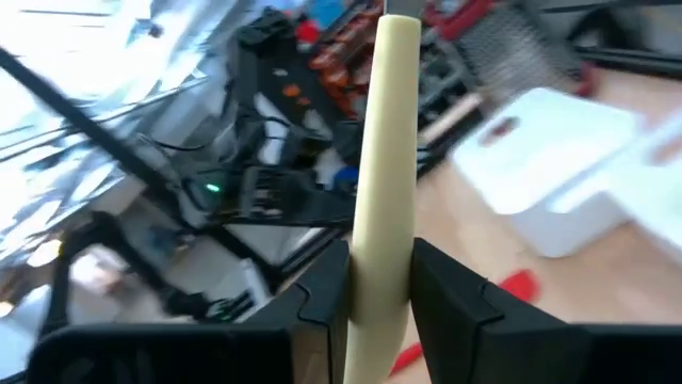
The pale-handled knife @ column 386, row 160: less than 0.06 meters from camera? Answer yes or no. -> No
please estimate depth for the surface at column 27, row 197
Report lengths in m. -> 3.40
Checking: how far is the pale-handled knife @ column 386, row 160 from the surface at column 189, row 317 (m)? -> 0.92
Need to know if the surface at column 98, row 51 is further from the camera than the surface at column 424, row 207. Answer yes or no. -> Yes
What's the z-distance of the surface at column 52, row 66 from the camera (m)? -> 3.08
From this vantage point, how far off is the surface at column 123, row 88 (m)? -> 3.37
Find the distance between the surface at column 52, row 66 and the surface at column 123, row 88. Report lengths in m. -> 0.55
